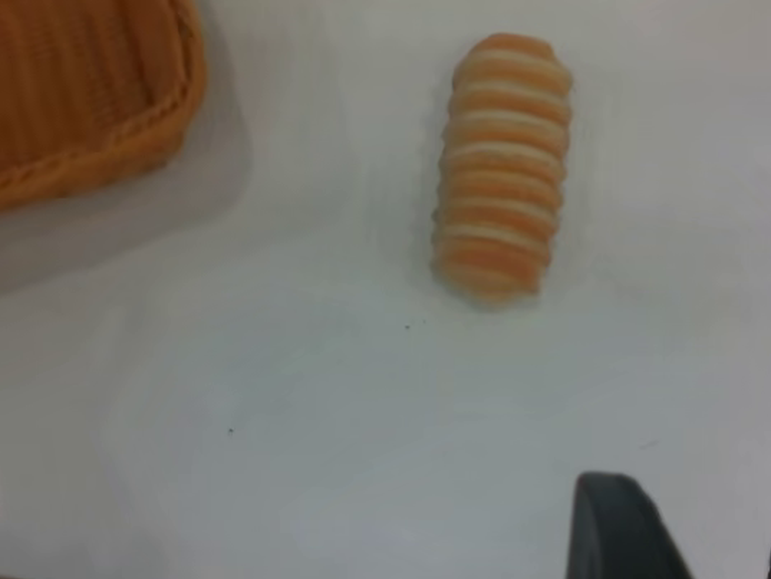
From this photo, how wide is the bread?
A) 9.4 cm B) 6.3 cm C) 13.9 cm D) 20.7 cm
Answer: B) 6.3 cm
Camera distance of the bread?
A) 42.8 cm B) 67.0 cm
Answer: A) 42.8 cm
